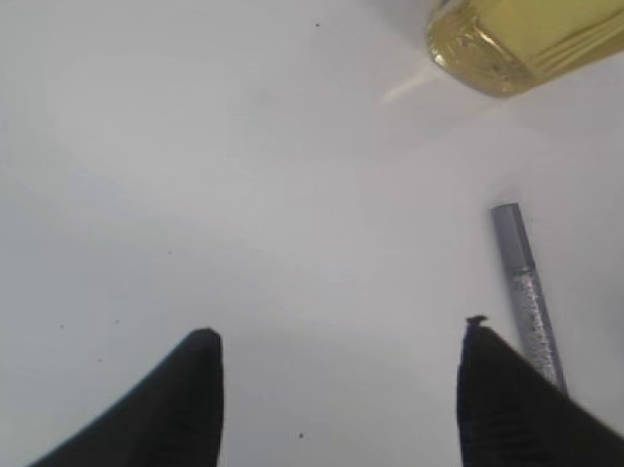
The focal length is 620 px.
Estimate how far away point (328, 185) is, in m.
0.28
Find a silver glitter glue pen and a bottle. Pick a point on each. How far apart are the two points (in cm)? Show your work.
Silver glitter glue pen: at (527, 292), depth ≈ 29.2 cm
Bottle: at (558, 1), depth ≈ 21.8 cm
Gap in the image plane ≈ 11.2 cm
Depth gap = 29.2 - 21.8 = 7.4 cm
Straight-line distance = √(gap in the image plane² + depth gap²) = √(11.2² + 7.4²) = 13.4 cm
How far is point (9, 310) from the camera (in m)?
0.25
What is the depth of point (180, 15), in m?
0.27
